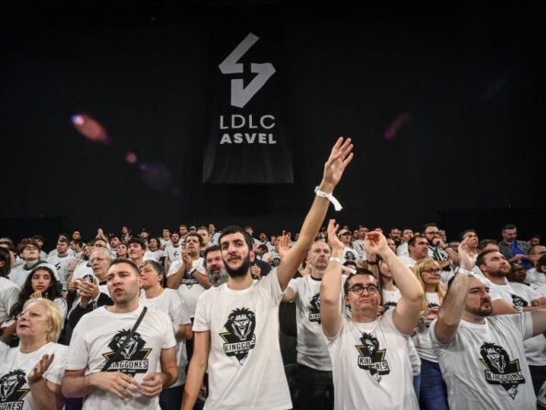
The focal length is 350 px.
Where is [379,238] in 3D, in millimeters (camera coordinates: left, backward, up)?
(-655, -2249, -204)

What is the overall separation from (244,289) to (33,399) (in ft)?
4.51

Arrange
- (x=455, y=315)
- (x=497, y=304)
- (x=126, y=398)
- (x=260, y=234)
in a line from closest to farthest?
(x=126, y=398) → (x=455, y=315) → (x=497, y=304) → (x=260, y=234)

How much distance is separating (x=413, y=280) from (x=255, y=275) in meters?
1.84

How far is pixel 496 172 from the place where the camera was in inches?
396

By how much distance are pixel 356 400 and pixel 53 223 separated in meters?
9.43

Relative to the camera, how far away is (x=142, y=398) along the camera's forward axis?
1927 millimetres

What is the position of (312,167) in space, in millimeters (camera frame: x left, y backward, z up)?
(-1081, -9890, 1040)

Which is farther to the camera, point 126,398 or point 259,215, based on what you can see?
point 259,215

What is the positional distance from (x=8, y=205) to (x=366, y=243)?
10.5 m

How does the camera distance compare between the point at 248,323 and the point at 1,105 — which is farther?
the point at 1,105

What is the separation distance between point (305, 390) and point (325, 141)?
25.6 feet

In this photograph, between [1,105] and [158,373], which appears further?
[1,105]

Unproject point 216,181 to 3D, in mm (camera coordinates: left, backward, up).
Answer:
(1393, -8607, 587)

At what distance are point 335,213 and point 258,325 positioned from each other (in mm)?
7969

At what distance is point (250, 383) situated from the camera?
193cm

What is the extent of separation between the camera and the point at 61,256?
6125 mm

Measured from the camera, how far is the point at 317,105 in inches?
400

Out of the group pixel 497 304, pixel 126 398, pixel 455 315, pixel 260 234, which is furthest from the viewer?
pixel 260 234

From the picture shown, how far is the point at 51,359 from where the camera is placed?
6.36 feet

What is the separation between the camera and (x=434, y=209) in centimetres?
987

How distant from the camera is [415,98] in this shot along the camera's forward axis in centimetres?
1026

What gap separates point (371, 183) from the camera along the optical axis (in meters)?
9.87
